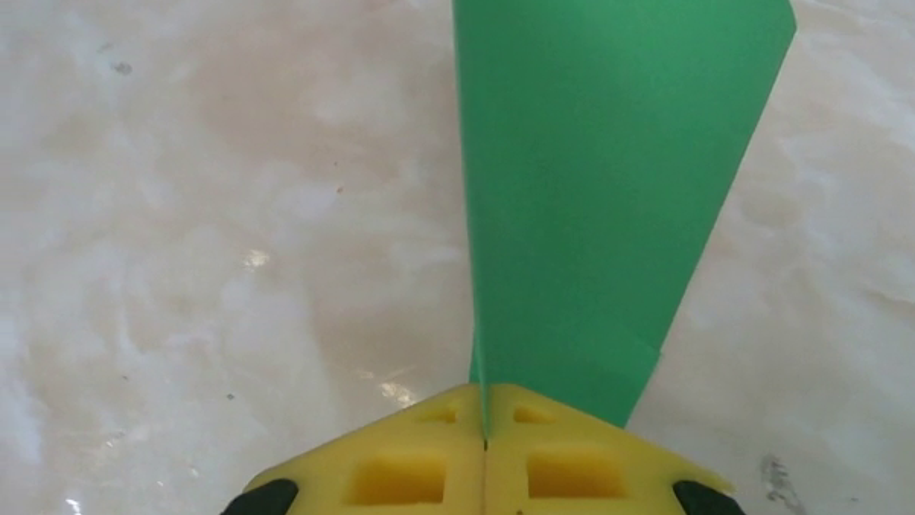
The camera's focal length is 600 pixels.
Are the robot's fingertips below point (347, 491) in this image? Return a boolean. false
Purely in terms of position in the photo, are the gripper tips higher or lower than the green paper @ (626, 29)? lower
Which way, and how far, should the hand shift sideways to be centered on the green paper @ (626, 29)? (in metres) 0.04 right
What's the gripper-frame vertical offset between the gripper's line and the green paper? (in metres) 0.04 up
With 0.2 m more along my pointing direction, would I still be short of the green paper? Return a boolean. false
